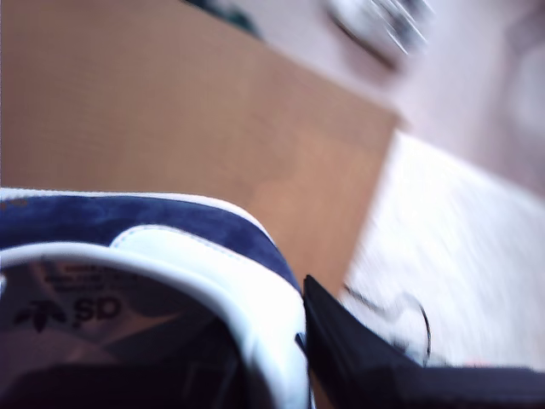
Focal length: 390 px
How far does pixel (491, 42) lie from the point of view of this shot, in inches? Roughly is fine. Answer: 15 in
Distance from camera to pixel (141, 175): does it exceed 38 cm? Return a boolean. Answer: False
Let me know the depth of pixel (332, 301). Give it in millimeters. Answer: 110 mm
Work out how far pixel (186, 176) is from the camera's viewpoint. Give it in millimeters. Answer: 259 mm
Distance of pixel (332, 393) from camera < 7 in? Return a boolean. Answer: True
